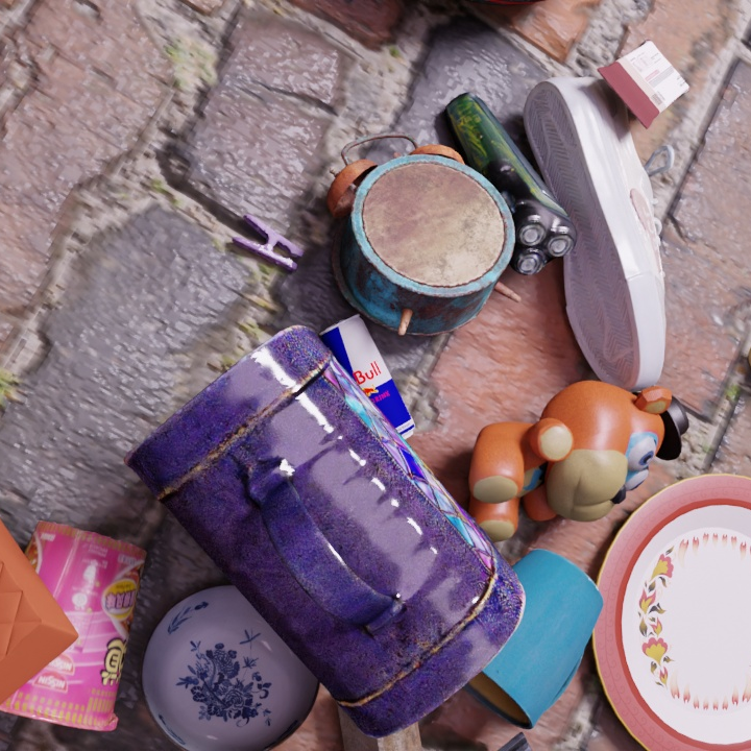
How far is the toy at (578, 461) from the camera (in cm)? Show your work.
Edges: (468, 511), (682, 408)
Physical size ~ 17.0 cm
Size in pixels = sqrt((682 - 468)**2 + (511 - 408)**2) = 237 px
Focal length ~ 960 px
Depth = focal length * physical size / size in pixels = 960 * 17.0 / 237 = 68.9 cm
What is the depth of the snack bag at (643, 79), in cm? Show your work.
Edges: (598, 68), (648, 127)
Physical size ~ 5.9 cm
Size in pixels = sqrt((648 - 598)**2 + (127 - 68)**2) = 77 px
Depth = focal length * physical size / size in pixels = 960 * 5.9 / 77 = 73.6 cm
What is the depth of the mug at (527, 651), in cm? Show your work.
Edges: (568, 560), (507, 720)
Physical size ~ 12.2 cm
Size in pixels = sqrt((568 - 507)**2 + (720 - 560)**2) = 171 px
Depth = focal length * physical size / size in pixels = 960 * 12.2 / 171 = 68.5 cm
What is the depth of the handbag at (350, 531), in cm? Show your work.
Edges: (208, 386), (465, 684)
Physical size ~ 23.0 cm
Size in pixels = sqrt((465 - 208)**2 + (684 - 386)**2) = 394 px
Depth = focal length * physical size / size in pixels = 960 * 23.0 / 394 = 56.0 cm
